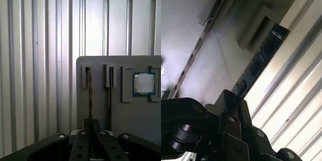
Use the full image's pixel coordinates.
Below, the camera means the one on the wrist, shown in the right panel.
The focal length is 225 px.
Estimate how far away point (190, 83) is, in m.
0.209
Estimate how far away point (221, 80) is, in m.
0.208
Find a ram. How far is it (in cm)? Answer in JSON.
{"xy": [262, 54], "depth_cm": 13.7}
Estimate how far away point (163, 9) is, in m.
0.180
